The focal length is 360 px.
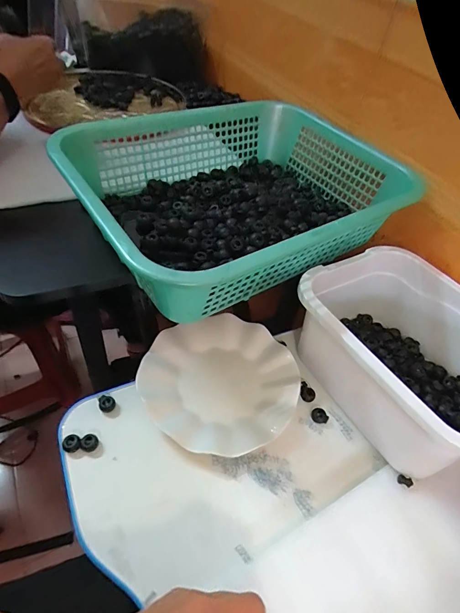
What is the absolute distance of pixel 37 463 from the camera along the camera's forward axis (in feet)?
2.954

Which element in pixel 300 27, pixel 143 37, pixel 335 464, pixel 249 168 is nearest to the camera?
pixel 335 464

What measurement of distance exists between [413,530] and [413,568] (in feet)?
0.108

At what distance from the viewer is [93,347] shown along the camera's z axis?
1.350 m

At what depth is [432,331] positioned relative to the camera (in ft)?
1.569

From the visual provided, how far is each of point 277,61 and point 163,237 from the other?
71.7 cm

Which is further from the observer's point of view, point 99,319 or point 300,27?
point 99,319

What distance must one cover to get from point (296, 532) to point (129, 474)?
0.173 m

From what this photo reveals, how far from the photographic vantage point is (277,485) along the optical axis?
14.99 inches

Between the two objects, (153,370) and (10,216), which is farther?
(10,216)

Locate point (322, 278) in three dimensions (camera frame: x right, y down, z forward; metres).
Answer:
(0.114, -0.035, 0.451)

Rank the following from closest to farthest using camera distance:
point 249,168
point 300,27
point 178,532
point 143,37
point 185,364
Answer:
point 178,532 < point 185,364 < point 249,168 < point 143,37 < point 300,27

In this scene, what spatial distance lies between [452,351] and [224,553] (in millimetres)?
358

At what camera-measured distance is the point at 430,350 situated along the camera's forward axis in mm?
485

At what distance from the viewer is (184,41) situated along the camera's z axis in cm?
82.2

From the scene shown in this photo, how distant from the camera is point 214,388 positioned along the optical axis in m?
0.446

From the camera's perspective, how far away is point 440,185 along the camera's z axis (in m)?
0.501

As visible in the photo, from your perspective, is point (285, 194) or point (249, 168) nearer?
point (285, 194)

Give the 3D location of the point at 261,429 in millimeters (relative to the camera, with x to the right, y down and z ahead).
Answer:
(34, 135, 401)

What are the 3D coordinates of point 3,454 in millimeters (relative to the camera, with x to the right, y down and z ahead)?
(-608, 398, 979)

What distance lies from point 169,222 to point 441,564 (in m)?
0.448

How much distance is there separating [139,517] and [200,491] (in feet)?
0.203

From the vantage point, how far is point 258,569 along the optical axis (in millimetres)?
325
